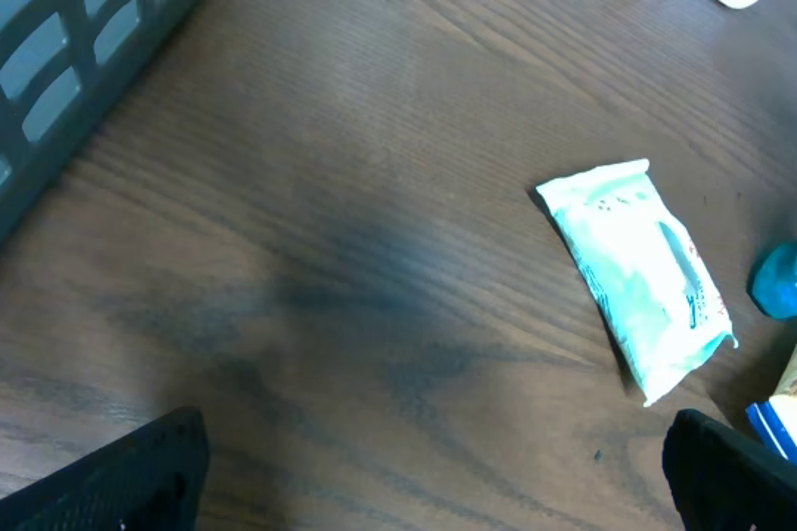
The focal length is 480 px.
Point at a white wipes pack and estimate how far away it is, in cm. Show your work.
Pixel: (641, 266)
Edge pixels: (592, 169), (692, 368)
Size in pixels = sqrt((692 - 592)^2 + (368 - 169)^2) = 223 px
Physical size: about 11.5 cm
Distance from the camera = focal length * physical size / size in pixels = 480 * 11.5 / 223 = 24.8 cm
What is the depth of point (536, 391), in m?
0.227
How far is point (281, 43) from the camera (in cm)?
23.7
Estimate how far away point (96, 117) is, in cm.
18.0
